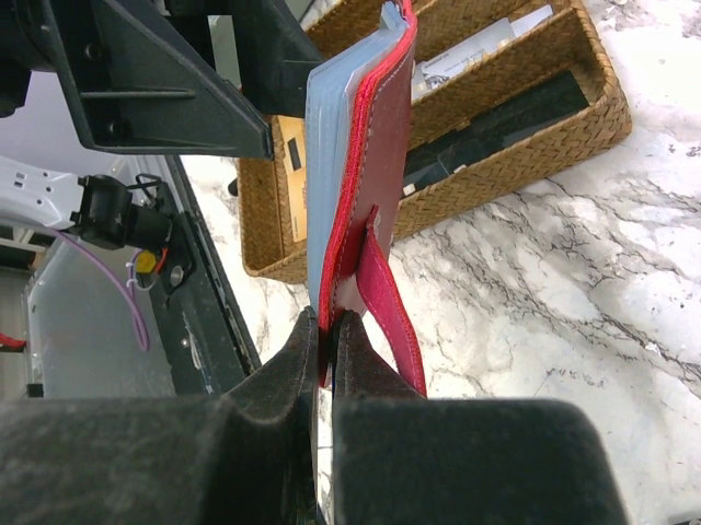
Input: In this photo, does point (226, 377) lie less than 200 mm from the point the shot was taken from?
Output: no
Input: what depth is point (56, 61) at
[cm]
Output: Estimated at 16.8 cm.
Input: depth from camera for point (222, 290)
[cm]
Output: Looks like 56.2 cm.
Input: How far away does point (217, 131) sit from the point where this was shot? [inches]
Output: 6.7 in from the camera.
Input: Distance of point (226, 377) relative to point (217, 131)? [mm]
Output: My estimate is 410 mm.
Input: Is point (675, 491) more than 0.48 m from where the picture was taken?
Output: no
